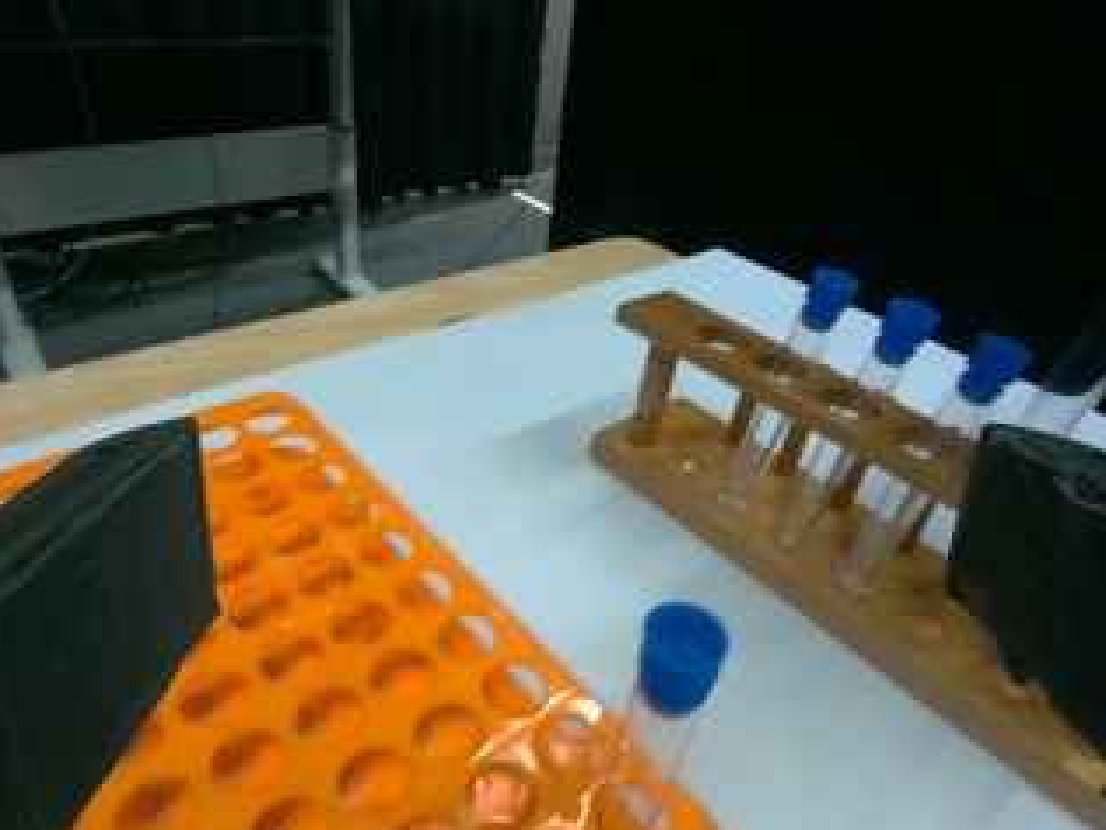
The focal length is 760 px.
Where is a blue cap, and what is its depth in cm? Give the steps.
Position in the image: (684, 642)
Edges: (684, 604), (684, 712)
Size in the image = 712 - 604 = 108 px
Real size: about 2.0 cm
Depth = focal length * real size / size in the image = 760 * 2.0 / 108 = 14.1 cm
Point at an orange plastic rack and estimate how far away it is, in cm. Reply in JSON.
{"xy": [369, 712], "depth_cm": 20.2}
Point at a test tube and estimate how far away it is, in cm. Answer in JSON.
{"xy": [834, 285], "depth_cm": 27.6}
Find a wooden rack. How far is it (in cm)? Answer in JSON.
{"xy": [908, 628], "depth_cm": 28.8}
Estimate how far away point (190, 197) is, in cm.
165.2
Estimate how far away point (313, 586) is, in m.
0.242
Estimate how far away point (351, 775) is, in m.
0.191
